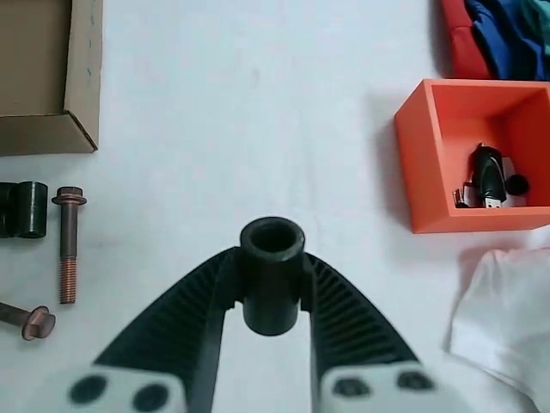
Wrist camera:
Operator: the black cylindrical sleeve, width
Measure in centimeters.
Robot: 2.1 centimeters
Operator: If you measured the black cylindrical sleeve with a tape, what would you get along its longest side?
a. 4.3 centimeters b. 8.8 centimeters c. 17.7 centimeters d. 2.1 centimeters
Robot: a
Operator: The black cylindrical sleeve is how far from the camera?
a. 26.4 centimeters b. 115.2 centimeters c. 55.2 centimeters d. 12.7 centimeters
Robot: d
